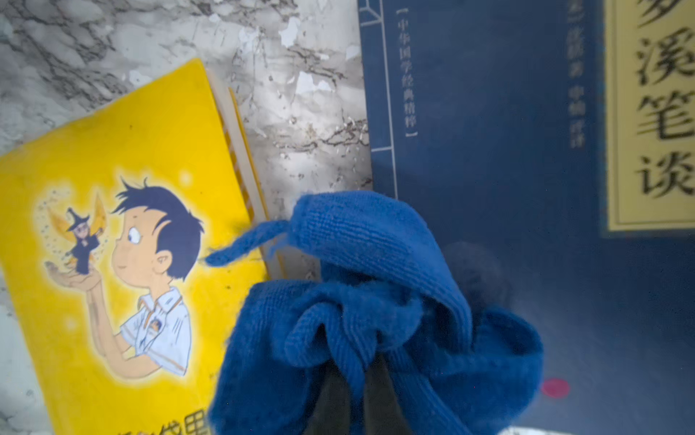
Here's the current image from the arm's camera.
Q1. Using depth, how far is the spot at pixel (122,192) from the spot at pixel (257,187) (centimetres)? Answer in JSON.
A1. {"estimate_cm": 6.5}

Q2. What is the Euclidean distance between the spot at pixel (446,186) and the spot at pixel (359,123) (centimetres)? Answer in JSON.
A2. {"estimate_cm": 4.7}

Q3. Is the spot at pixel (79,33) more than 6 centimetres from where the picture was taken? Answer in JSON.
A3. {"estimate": true}

